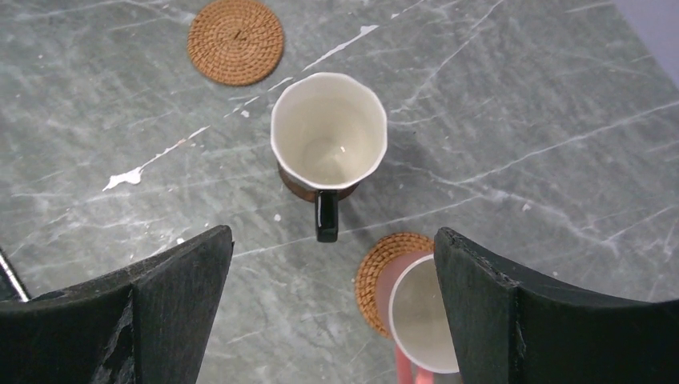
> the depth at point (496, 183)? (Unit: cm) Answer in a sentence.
Along the camera's viewing axis, point (496, 183) is 37.7 centimetres out.
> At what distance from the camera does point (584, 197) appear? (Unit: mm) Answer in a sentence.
The depth of point (584, 197) is 386 millimetres.
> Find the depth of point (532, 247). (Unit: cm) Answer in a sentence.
Looking through the camera, point (532, 247) is about 37.1 centimetres away.
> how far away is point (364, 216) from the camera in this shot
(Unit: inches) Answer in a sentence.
From where the picture was taken, point (364, 216) is about 14.0 inches away.
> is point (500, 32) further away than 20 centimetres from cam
yep
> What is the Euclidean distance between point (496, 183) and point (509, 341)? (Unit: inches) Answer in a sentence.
Point (509, 341) lies at a distance from point (496, 183) of about 12.8 inches.
